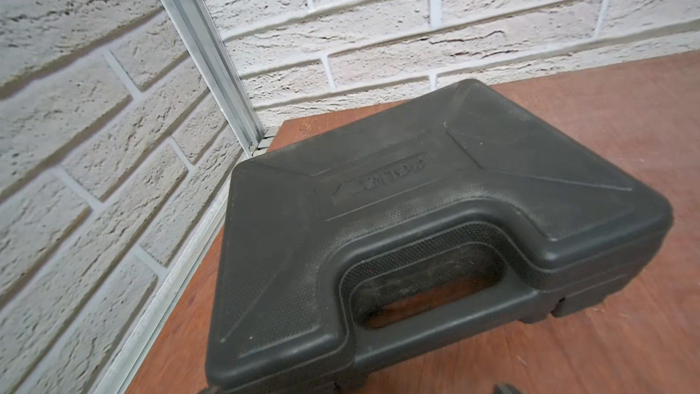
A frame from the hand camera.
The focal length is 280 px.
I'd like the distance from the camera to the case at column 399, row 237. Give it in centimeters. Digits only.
16.0
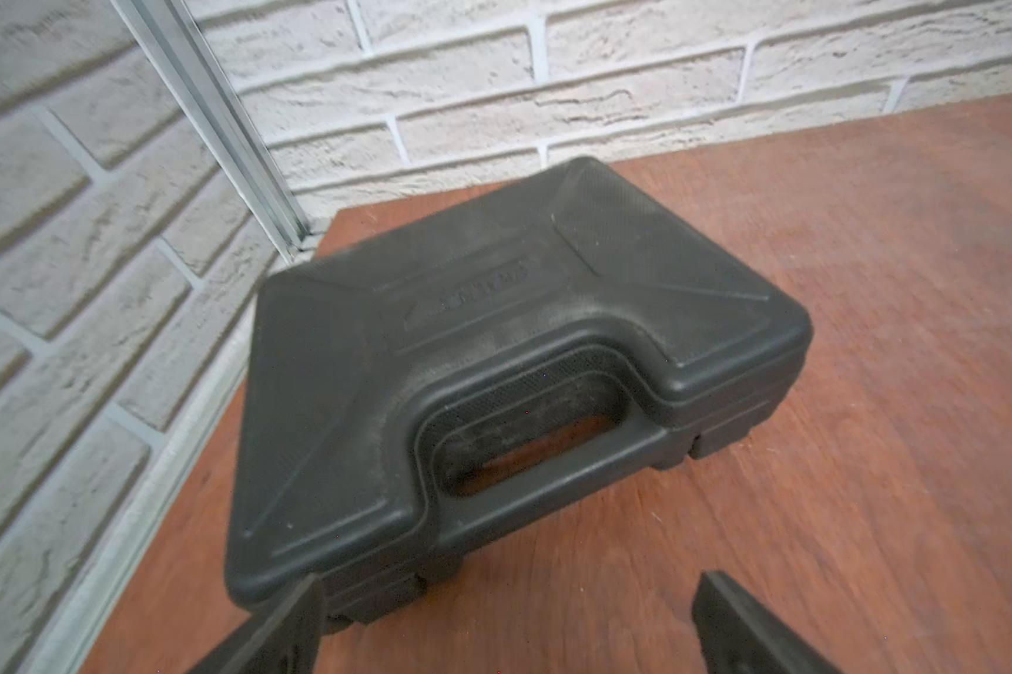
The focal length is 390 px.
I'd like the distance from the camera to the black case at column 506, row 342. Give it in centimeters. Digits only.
17.5
